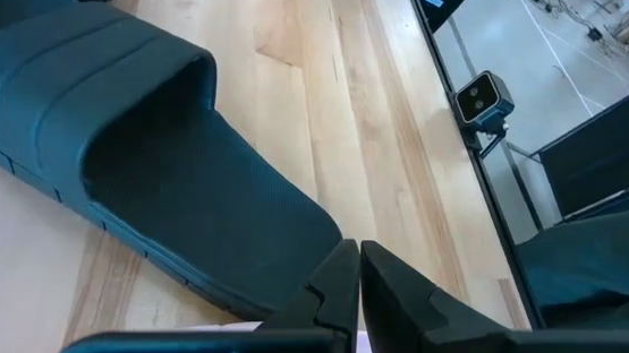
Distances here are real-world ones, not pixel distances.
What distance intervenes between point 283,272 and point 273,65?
176 millimetres

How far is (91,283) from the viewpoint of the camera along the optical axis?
0.165 metres

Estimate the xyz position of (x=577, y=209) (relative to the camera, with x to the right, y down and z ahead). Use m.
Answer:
(0.968, 0.123, 1.304)

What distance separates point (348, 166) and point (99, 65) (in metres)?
0.169

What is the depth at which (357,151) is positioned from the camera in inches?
11.46

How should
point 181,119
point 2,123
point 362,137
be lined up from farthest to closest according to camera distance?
point 362,137, point 181,119, point 2,123

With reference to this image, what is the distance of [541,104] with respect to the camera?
1.781 m

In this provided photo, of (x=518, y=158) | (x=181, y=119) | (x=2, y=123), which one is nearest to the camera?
(x=2, y=123)

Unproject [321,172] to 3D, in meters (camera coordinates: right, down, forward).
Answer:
(0.005, -0.003, 0.262)

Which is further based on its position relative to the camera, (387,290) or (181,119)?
(181,119)

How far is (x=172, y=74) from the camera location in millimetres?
178

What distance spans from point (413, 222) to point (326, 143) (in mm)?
90

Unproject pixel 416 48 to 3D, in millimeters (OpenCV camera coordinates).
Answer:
(119, -149, 428)

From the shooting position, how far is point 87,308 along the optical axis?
159 mm

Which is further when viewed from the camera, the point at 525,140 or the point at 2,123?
the point at 525,140

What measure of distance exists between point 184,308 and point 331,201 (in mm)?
116

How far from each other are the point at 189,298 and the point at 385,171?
17.8 cm

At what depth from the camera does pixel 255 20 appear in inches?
12.38

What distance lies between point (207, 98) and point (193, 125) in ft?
0.058

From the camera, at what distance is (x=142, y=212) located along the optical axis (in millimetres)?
174

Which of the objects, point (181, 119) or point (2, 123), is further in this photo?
point (181, 119)

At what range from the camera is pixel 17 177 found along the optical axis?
0.568ft

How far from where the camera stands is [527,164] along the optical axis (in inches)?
57.14
